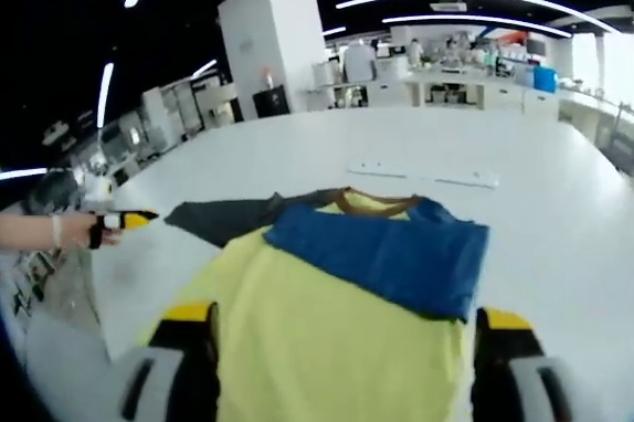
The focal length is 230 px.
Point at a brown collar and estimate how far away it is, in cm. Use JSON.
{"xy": [402, 204], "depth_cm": 34.8}
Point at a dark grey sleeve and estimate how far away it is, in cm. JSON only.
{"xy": [218, 221], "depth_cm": 41.0}
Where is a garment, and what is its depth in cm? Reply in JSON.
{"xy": [324, 365], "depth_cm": 16.2}
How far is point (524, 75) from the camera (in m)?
1.629
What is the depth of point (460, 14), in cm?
405.7
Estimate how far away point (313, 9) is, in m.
2.494
